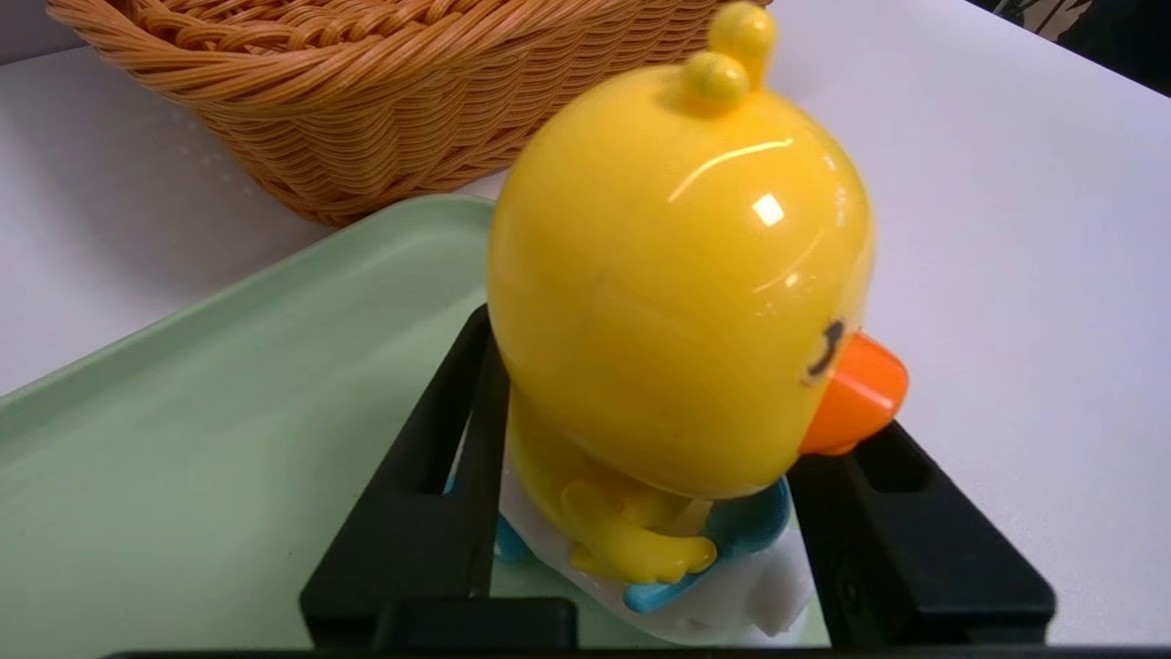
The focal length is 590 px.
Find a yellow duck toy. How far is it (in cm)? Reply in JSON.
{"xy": [681, 253], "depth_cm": 7.1}
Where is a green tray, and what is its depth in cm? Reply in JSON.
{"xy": [193, 447], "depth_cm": 15.5}
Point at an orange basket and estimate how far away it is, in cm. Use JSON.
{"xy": [371, 99], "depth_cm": 13.9}
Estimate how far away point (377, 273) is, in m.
0.196
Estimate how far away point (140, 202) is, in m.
0.205
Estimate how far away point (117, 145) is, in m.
0.221
